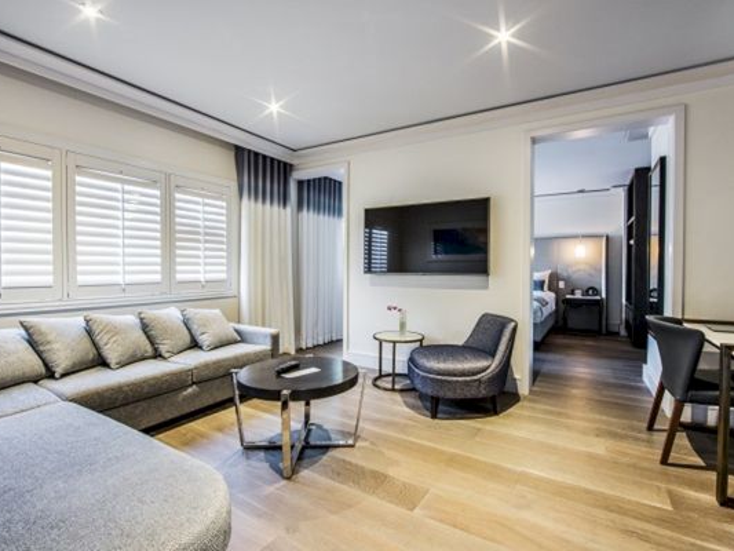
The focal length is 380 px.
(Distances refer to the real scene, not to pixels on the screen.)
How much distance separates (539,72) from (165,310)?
3.64 m

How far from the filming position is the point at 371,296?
4.59m

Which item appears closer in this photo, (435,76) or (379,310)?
(435,76)

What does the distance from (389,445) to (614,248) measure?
6673 mm

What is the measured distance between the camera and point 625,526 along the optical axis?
1.87 m

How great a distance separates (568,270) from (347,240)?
16.6ft

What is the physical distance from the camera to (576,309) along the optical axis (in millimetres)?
7259

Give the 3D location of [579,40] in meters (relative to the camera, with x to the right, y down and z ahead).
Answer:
(1.38, -1.54, 2.58)

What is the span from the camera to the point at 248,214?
14.5ft

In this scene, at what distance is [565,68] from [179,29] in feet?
8.92

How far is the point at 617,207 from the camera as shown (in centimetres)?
739

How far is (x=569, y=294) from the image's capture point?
7.52m

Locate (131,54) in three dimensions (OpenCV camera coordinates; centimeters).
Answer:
(-166, -156, 262)

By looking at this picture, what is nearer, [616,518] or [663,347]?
[616,518]

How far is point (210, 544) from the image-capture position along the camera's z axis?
1.12m

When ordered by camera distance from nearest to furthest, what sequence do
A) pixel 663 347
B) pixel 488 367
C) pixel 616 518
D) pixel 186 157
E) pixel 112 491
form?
1. pixel 112 491
2. pixel 616 518
3. pixel 663 347
4. pixel 488 367
5. pixel 186 157

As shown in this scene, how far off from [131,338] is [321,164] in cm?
300

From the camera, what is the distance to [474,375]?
3.08m

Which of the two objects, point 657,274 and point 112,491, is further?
point 657,274

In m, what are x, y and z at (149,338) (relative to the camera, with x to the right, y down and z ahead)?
(-1.80, 0.52, 3.07)

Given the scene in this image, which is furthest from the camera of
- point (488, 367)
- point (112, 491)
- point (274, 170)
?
point (274, 170)

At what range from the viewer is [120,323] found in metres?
2.90

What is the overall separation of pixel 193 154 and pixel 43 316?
6.71 feet
